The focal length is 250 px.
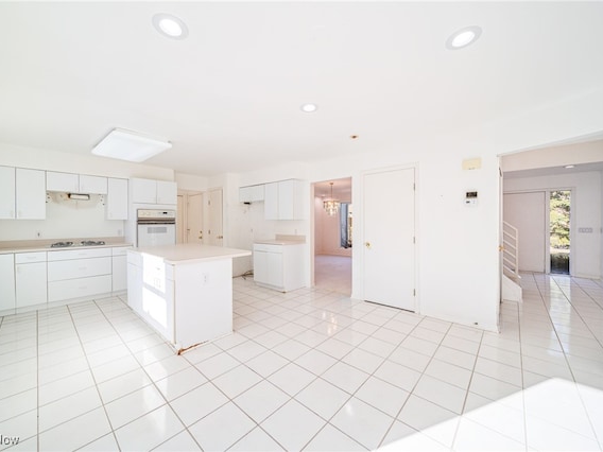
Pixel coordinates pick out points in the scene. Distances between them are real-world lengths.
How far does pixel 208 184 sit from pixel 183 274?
4.28m

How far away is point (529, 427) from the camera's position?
62.3 inches

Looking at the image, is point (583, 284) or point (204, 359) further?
point (583, 284)

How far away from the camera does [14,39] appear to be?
153 centimetres

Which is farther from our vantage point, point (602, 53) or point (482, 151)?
point (482, 151)

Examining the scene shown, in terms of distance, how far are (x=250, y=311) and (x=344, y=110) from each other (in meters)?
2.93

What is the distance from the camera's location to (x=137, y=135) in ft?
10.2

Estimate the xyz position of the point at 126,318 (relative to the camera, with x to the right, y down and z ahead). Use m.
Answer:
(-2.35, 1.25, 3.33)

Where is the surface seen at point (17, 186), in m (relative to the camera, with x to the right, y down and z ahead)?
(-4.22, -0.59, 3.66)

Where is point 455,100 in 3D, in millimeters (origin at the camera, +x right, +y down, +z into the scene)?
(1455, -1188, 2360)

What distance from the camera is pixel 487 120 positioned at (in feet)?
9.39

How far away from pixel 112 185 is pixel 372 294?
16.2 feet

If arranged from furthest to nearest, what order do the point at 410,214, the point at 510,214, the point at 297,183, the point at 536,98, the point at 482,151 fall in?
the point at 510,214
the point at 297,183
the point at 410,214
the point at 482,151
the point at 536,98

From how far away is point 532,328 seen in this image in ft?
10.1

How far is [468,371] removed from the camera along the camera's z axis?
2.17m

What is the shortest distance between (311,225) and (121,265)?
345 centimetres

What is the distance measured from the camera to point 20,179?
12.1 feet

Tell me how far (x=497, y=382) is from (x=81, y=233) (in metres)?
6.14

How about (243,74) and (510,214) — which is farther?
(510,214)

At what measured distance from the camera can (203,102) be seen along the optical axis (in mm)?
2367

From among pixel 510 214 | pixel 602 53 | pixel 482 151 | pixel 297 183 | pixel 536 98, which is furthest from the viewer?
pixel 510 214

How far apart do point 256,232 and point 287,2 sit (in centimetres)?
503

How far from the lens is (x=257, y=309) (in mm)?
3743
